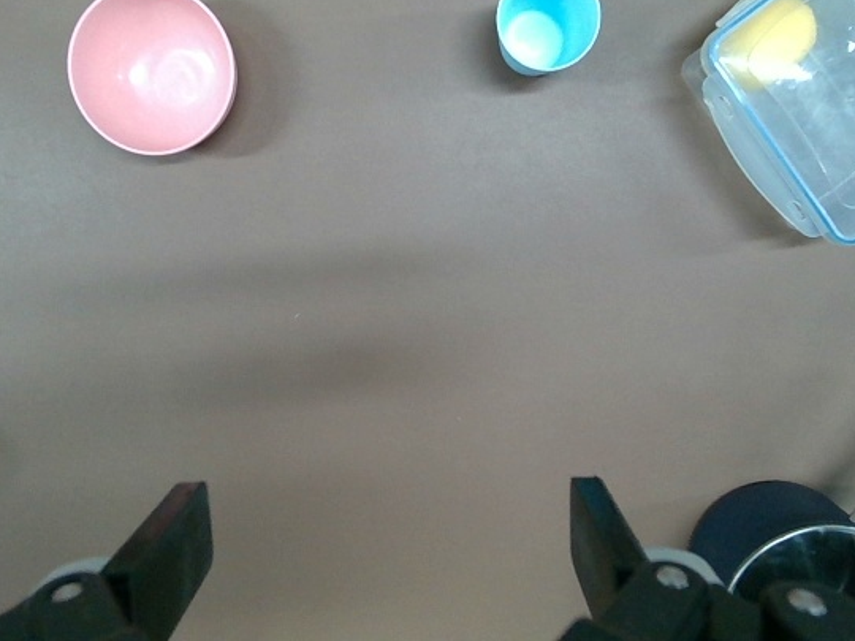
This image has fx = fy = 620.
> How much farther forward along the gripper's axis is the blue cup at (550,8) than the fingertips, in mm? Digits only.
370
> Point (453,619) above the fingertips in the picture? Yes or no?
no
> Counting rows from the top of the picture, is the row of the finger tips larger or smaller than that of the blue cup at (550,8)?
larger
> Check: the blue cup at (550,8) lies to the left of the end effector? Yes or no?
no
